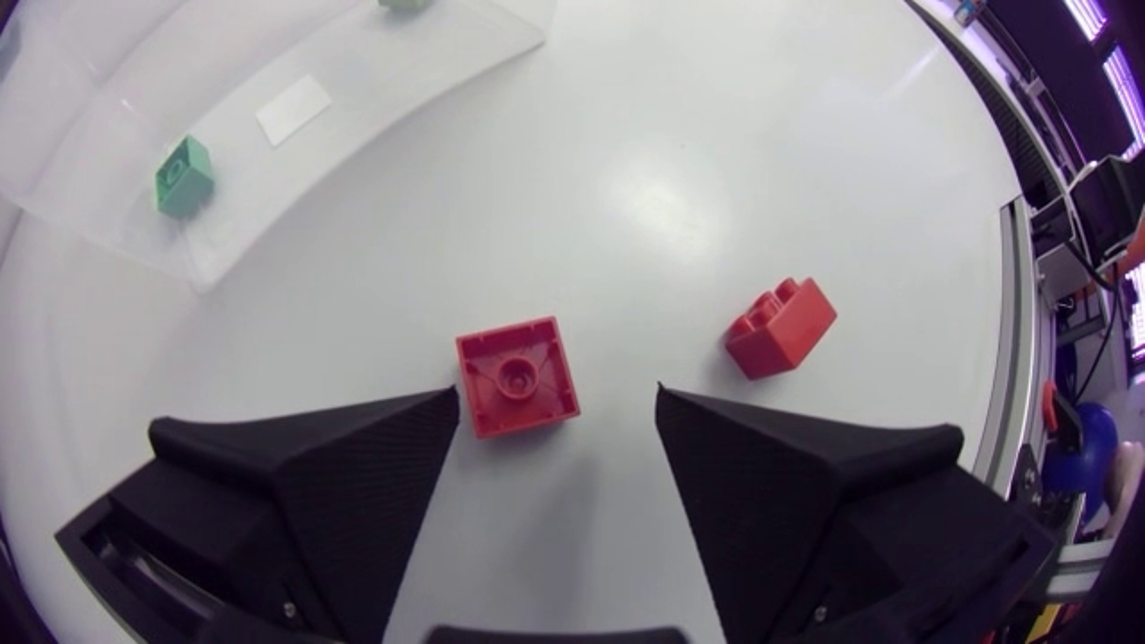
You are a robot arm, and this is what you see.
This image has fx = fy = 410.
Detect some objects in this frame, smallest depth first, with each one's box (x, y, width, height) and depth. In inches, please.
red toy brick: [725, 279, 112, 100], 4.8 in
red toy brick: [456, 317, 124, 121], 4.8 in

